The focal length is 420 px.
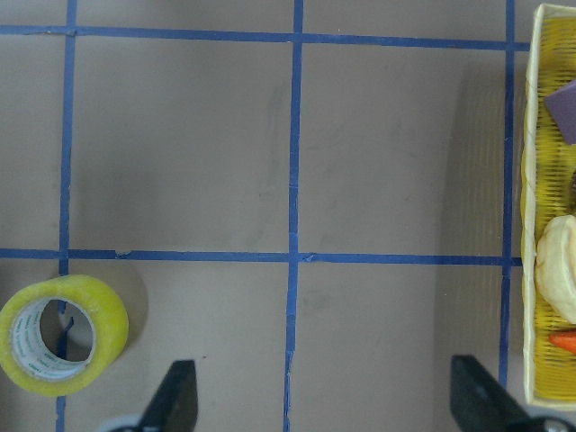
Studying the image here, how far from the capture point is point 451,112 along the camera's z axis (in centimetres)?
45.7

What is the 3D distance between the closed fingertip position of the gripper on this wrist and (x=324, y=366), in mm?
310

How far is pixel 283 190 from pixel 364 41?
0.184 m

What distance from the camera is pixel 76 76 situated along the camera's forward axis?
1.456 ft

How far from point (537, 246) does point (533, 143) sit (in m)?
0.112

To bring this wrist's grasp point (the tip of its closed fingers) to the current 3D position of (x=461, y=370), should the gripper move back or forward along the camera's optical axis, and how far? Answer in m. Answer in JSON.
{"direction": "back", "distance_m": 0.024}

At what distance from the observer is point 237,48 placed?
1.474 feet

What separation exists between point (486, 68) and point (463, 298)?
0.254 m

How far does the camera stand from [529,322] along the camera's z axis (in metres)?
0.395

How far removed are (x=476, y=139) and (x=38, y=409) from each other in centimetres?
55.8

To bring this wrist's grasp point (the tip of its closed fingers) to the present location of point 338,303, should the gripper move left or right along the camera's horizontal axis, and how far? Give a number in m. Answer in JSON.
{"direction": "right", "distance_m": 0.042}

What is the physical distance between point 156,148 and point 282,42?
17.7cm

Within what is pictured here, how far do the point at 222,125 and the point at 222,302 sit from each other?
7.49 inches

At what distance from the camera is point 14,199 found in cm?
44.2

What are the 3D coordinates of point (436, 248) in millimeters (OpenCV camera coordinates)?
(161, 34, 456)

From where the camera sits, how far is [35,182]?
0.442 meters

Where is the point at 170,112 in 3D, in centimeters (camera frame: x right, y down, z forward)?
(-12.7, -11.3, 44.7)

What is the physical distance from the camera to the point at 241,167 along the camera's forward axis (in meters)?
0.449

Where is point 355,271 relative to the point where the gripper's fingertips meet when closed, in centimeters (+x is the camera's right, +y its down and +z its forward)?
(5.9, 0.1, 29.3)

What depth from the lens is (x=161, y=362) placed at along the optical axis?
1.467 feet

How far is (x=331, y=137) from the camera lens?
45.3 centimetres

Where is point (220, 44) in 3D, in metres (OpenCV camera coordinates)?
(-0.074, -0.186, 0.449)
